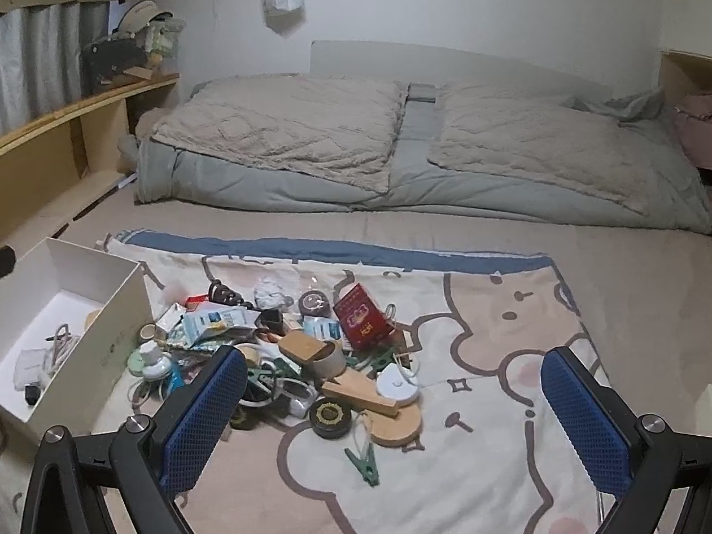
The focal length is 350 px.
the red packet near <363, 323> range from camera	45.3 cm
width across the red packet near <363, 323>	5.8 cm
est. distance the red packet near <363, 323> to the green clip near <366, 465>	19.0 cm
